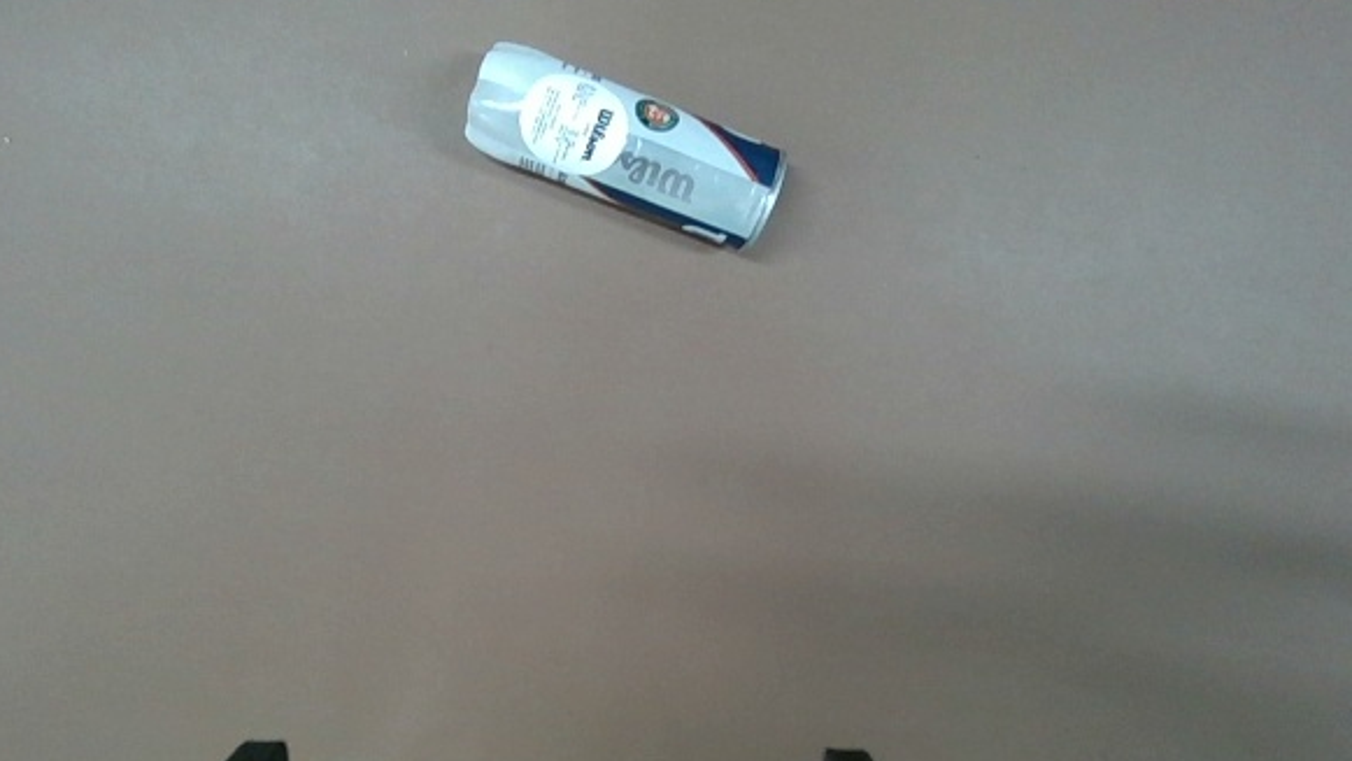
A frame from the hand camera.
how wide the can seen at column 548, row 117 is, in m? 0.073
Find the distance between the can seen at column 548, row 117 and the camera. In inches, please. 22.8
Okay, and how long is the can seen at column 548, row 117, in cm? 20.8
